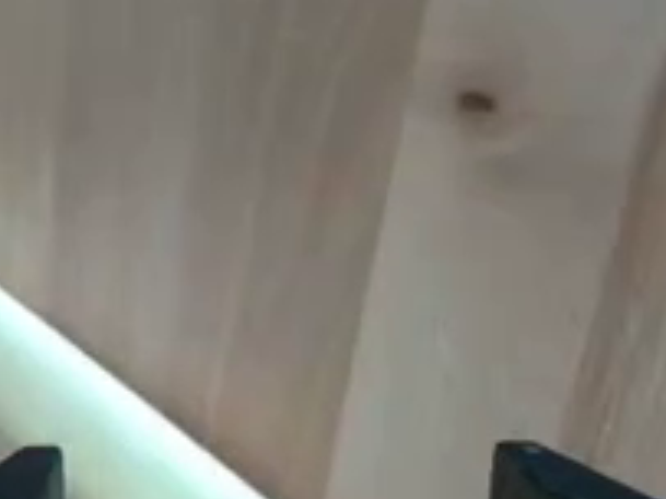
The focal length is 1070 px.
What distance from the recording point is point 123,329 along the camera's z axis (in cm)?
14.5

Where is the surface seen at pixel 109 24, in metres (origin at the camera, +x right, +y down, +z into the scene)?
(-0.027, -0.027, 0.130)

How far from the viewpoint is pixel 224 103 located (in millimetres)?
136

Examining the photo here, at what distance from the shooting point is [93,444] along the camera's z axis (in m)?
0.141

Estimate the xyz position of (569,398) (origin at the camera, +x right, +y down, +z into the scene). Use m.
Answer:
(0.034, 0.022, 0.160)

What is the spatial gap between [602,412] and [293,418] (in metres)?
0.045

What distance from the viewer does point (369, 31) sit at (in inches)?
5.32

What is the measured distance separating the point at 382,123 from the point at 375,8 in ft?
0.047

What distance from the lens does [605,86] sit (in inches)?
5.61

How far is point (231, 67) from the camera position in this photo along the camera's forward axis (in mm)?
134

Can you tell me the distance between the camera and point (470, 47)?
138 millimetres

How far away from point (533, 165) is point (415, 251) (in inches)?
0.74

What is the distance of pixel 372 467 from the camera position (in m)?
0.160

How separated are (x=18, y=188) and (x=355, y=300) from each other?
0.048 metres

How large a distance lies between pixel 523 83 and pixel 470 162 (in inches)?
0.46

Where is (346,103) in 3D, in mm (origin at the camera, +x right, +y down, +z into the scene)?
(1, -18, 138)

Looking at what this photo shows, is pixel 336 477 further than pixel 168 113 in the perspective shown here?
Yes

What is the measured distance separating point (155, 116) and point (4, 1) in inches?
0.90

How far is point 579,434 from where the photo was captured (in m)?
0.163
